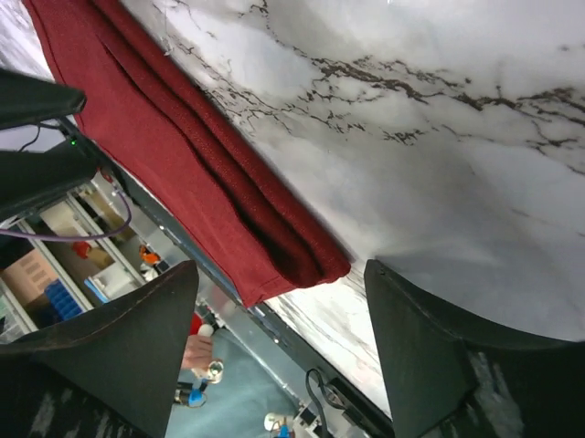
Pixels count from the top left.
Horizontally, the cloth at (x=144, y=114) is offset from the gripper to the left.
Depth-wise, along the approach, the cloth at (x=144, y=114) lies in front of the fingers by 3.3 in.
